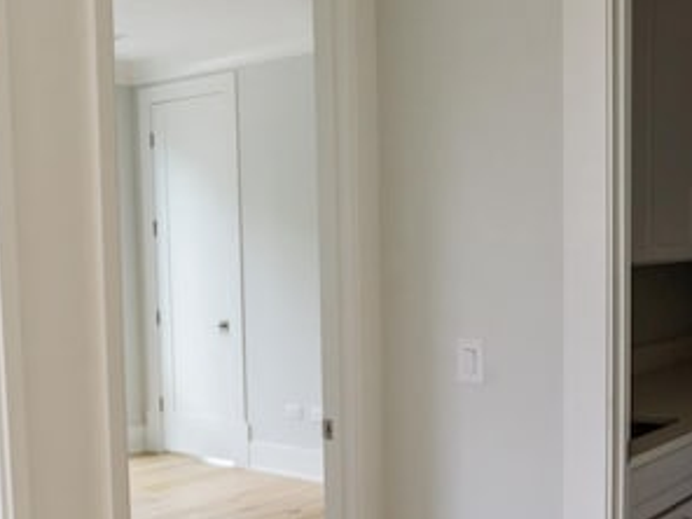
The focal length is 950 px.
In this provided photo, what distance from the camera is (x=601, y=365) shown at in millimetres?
2286

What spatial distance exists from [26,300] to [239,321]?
196 inches

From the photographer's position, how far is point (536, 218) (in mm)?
2415

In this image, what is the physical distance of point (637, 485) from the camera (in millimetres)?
2548

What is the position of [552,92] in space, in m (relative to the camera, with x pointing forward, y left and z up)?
(2.39, -0.49, 0.40)

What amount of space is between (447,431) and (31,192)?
4.86 ft

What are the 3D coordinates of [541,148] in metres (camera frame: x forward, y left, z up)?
(2.41, -0.47, 0.27)

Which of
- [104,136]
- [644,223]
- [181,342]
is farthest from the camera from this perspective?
[181,342]

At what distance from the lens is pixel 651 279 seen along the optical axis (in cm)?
415

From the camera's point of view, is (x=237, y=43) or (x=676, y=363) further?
(x=237, y=43)

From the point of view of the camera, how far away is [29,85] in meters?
1.44

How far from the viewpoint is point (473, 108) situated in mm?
2524

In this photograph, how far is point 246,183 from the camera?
20.6ft

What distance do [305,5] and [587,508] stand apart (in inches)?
137

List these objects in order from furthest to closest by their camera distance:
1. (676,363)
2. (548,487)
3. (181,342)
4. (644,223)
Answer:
(181,342)
(676,363)
(644,223)
(548,487)

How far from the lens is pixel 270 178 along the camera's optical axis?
6159 mm

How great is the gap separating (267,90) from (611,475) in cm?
431

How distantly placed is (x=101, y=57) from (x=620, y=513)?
1.60 meters

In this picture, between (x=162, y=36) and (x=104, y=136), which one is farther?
(x=162, y=36)

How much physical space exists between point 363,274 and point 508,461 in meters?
0.63

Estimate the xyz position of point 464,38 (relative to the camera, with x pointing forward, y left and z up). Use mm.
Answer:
(2539, -296, 564)

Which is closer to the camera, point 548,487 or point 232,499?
point 548,487

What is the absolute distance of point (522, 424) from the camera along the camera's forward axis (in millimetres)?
2447
